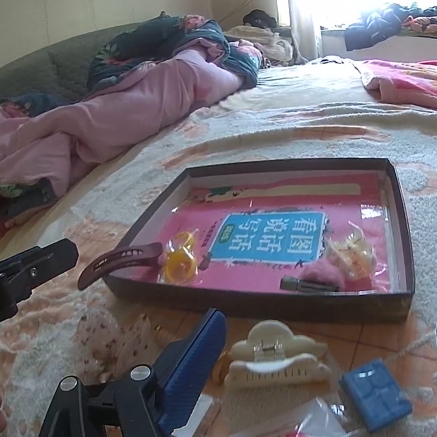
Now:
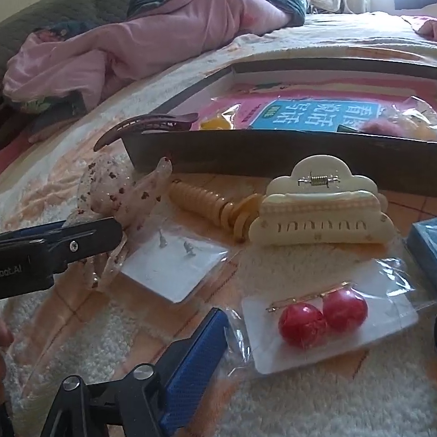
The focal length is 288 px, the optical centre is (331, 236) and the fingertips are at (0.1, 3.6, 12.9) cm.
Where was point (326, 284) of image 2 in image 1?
[285, 421]
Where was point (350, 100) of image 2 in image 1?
[297, 210]
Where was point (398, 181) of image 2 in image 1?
[337, 319]
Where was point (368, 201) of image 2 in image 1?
[308, 361]
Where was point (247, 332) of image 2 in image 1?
out of view
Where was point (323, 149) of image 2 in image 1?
[270, 303]
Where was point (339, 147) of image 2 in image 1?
[284, 300]
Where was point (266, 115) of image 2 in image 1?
[222, 239]
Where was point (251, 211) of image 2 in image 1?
[223, 364]
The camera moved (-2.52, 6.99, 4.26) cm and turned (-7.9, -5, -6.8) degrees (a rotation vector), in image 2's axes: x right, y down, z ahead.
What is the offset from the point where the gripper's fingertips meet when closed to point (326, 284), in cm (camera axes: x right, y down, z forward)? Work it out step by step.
Same point in image 1: (285, 421)
Lens distortion: too large to triangulate
Depth ≈ 13.4 cm
Right of the camera = (x − centre x) × depth ÷ focal length = (326 − 331) × 13.4 ÷ 288 = -0.2 cm
Down from the camera = (y − centre y) × depth ÷ focal length = (284 − 236) × 13.4 ÷ 288 = 2.2 cm
Offset = (right, down, depth) − fingertips = (-0.2, 2.2, 13.4) − (0.1, 3.6, 12.9) = (-0.3, -1.4, 0.5) cm
Would closing now pinch that exact spot? maybe
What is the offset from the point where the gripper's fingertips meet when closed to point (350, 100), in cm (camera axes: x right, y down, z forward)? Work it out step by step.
Same point in image 1: (297, 210)
Lens distortion: too large to triangulate
Depth ≈ 29.1 cm
Right of the camera ≈ 2.1 cm
Down from the camera ≈ -15.0 cm
Offset = (right, down, depth) − fingertips = (2.1, -15.0, 29.1) − (0.1, 3.6, 12.9) = (2.0, -18.6, 16.2) cm
Would closing now pinch that exact spot? no
